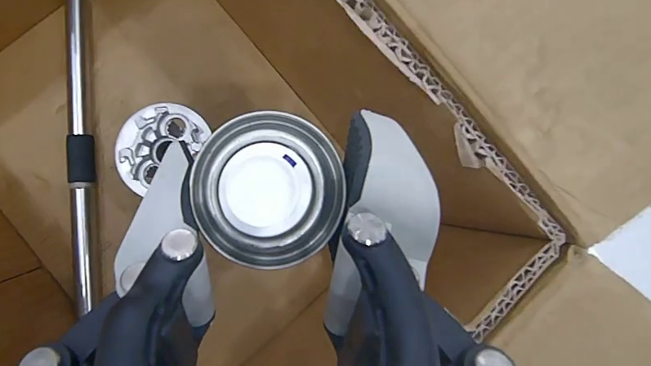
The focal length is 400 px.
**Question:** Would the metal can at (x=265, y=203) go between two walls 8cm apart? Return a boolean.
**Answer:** True

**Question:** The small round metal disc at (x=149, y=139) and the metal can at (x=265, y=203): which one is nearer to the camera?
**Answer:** The metal can

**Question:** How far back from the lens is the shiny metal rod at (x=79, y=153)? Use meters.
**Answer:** 0.264m

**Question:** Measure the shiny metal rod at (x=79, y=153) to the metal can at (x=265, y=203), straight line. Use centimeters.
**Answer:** 20.5cm

